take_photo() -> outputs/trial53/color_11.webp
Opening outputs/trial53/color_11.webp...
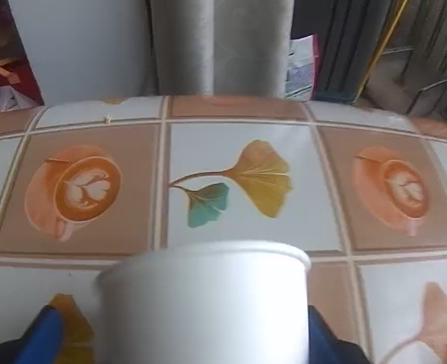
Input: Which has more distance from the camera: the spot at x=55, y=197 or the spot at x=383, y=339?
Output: spot at x=55, y=197
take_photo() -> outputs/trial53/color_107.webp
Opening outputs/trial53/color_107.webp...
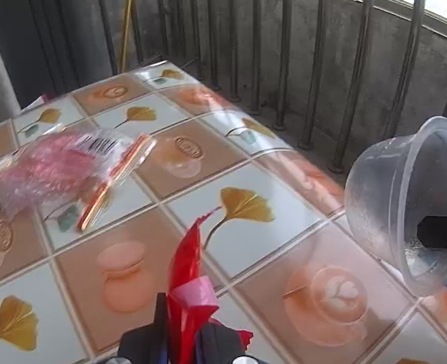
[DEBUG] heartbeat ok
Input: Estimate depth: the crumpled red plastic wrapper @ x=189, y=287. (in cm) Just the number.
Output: 9.7
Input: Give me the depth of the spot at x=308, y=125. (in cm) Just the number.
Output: 107.0
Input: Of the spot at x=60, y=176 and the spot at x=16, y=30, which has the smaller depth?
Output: spot at x=60, y=176
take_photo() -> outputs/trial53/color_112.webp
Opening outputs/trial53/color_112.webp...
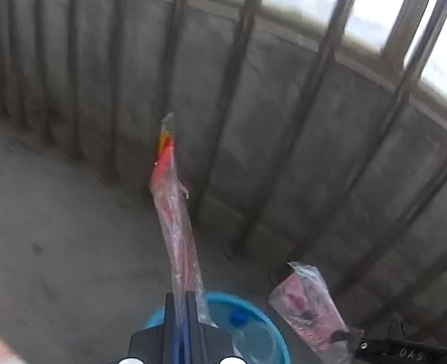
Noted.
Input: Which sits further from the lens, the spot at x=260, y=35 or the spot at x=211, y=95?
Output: spot at x=211, y=95
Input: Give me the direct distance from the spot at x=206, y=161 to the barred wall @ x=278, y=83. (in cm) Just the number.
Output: 27.4
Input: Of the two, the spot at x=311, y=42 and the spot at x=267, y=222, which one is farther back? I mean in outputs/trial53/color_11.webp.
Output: spot at x=311, y=42
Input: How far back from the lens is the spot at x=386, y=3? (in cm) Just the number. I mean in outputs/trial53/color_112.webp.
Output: 43.8
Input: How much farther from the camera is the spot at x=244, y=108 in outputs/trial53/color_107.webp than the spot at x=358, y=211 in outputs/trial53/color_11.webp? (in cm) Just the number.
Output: 115.7
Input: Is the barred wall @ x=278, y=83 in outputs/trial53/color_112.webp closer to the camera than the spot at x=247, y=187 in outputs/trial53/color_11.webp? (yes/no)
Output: No
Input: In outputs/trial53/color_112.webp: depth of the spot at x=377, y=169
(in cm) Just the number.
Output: 66.0
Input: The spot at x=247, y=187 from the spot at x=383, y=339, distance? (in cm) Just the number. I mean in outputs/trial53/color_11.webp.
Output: 10.7
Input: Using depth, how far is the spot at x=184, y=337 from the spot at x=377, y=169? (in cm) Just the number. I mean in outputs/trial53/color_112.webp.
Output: 67.9
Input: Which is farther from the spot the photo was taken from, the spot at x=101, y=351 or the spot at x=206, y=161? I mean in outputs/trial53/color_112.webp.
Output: spot at x=206, y=161
